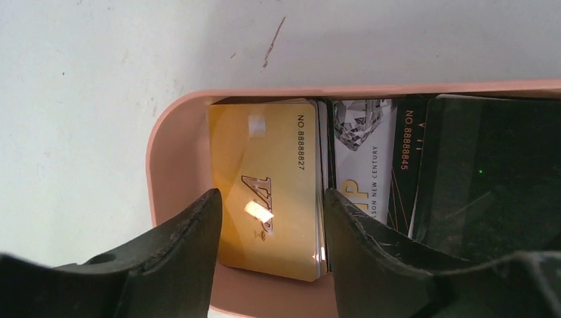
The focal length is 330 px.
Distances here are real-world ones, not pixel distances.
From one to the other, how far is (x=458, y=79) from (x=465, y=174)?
0.132 feet

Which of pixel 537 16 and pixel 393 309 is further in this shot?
pixel 537 16

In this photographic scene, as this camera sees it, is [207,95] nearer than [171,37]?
Yes

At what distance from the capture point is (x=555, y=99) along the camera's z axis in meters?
0.118

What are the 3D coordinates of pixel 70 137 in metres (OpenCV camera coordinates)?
(-0.148, -0.015, 0.225)

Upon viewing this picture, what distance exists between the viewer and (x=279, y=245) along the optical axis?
16.1cm

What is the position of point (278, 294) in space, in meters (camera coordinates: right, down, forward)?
(-0.001, 0.065, 0.156)

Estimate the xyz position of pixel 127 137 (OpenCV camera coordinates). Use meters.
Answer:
(-0.099, -0.014, 0.206)

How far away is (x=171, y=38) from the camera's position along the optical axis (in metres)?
0.181

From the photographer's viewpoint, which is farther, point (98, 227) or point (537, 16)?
point (98, 227)

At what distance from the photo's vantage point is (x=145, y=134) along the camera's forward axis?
20.1cm

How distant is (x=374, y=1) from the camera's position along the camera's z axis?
0.141 meters

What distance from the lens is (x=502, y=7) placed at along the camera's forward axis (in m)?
0.126

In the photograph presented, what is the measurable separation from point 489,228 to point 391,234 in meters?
0.067

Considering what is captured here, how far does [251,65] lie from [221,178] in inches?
2.39

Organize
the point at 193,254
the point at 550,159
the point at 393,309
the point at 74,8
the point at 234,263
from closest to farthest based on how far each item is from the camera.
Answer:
the point at 393,309 → the point at 193,254 → the point at 550,159 → the point at 234,263 → the point at 74,8

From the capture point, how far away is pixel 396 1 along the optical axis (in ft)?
0.454

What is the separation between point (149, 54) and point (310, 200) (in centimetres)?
12.7

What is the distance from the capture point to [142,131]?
0.201 metres

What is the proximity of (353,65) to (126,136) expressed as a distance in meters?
0.147

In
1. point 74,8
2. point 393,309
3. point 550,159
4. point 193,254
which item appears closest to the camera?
point 393,309

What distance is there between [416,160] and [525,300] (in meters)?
0.109

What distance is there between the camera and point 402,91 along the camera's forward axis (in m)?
0.128
